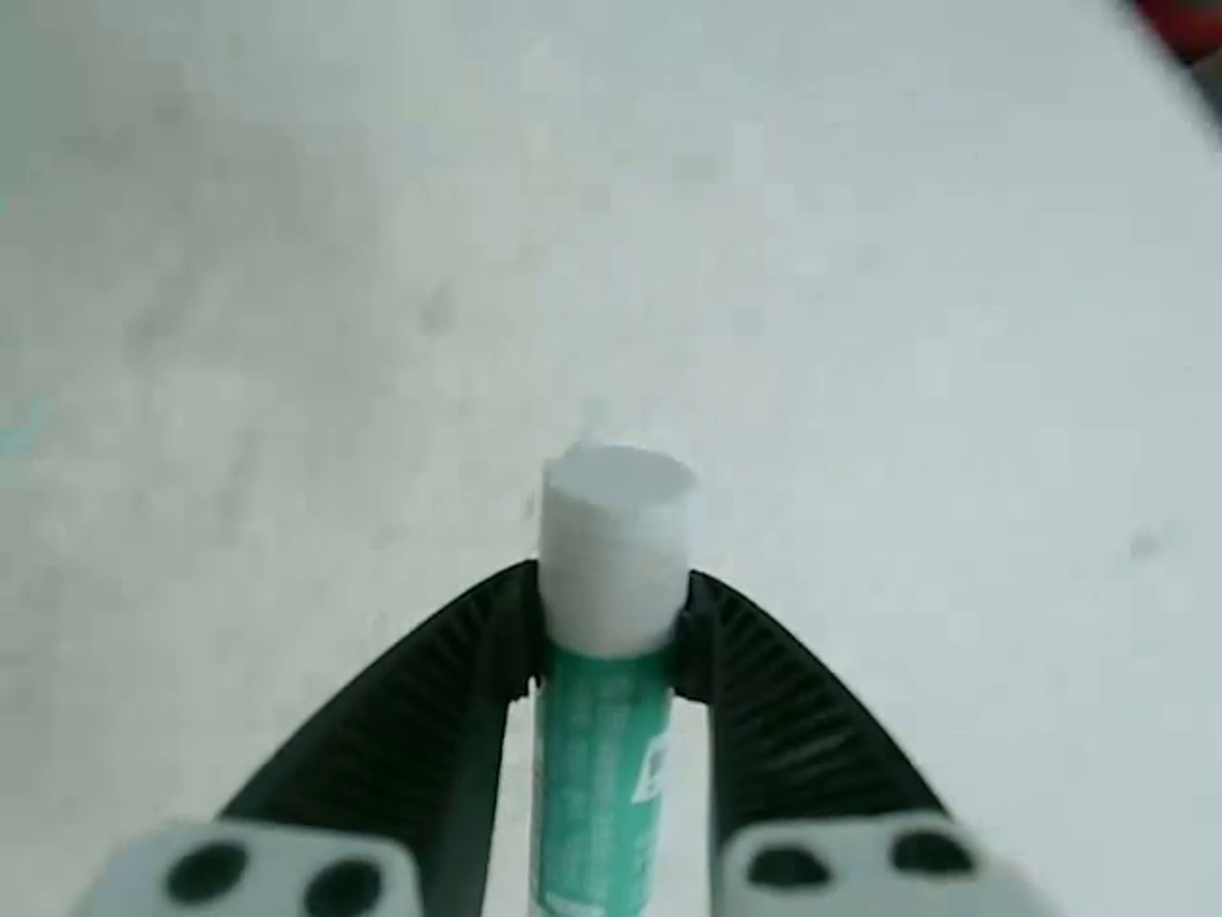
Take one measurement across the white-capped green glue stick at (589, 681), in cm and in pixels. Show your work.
Physical span: about 1.8 cm
Edge pixels: (543, 679), (669, 687)
Span in the image = sqrt((669 - 543)^2 + (687 - 679)^2) = 126 px
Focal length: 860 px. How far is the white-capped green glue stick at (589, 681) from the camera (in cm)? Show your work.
Distance = focal length * physical span / span in the image = 860 * 1.8 / 126 = 12.3 cm
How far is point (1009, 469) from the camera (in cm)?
31.1
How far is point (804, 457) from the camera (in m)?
0.284
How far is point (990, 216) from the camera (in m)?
0.295
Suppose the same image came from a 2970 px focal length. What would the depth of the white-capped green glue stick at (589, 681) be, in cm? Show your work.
Distance = focal length * physical span / span in the image = 2970 * 1.8 / 126 = 42.4 cm
